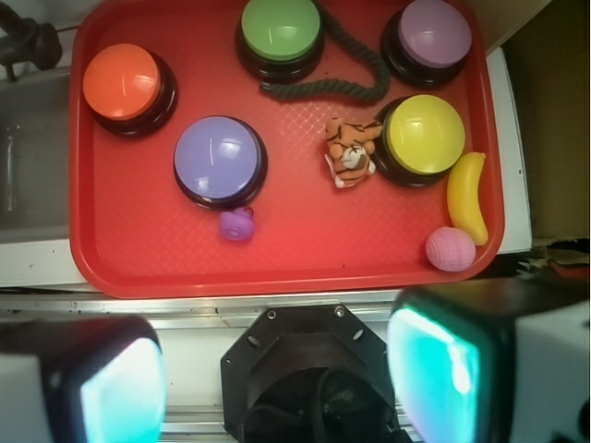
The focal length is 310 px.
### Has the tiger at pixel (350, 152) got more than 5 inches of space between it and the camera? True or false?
true

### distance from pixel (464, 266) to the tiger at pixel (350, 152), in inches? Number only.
5.7

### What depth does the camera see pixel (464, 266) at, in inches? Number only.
10.5

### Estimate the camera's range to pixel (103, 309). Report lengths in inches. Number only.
11.1

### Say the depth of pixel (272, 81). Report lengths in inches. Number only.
11.6

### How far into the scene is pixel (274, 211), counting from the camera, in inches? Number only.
11.4

